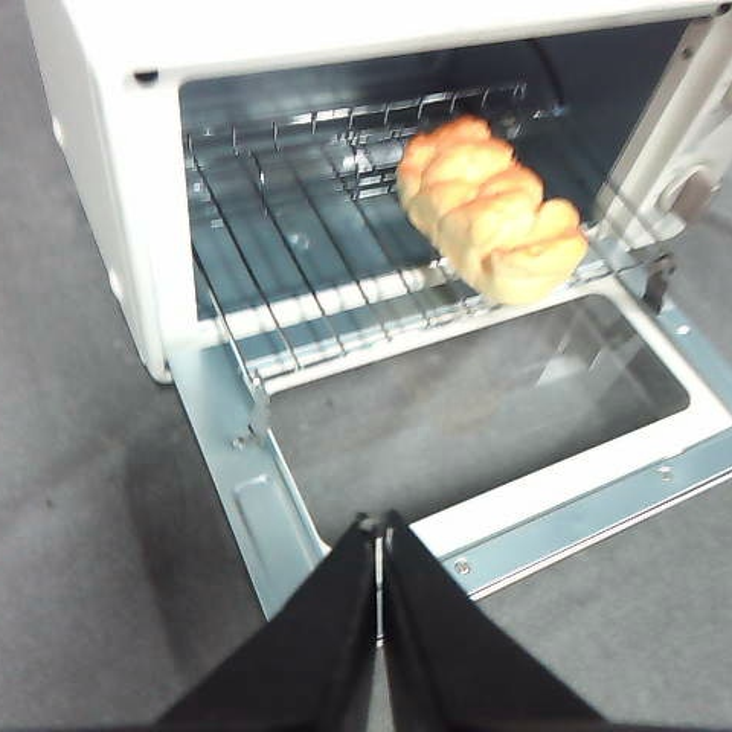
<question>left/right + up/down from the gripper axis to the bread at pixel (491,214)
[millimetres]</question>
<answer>right: 52 millimetres, up: 23 millimetres</answer>
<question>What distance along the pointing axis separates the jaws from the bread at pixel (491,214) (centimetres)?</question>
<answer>23.0 centimetres</answer>
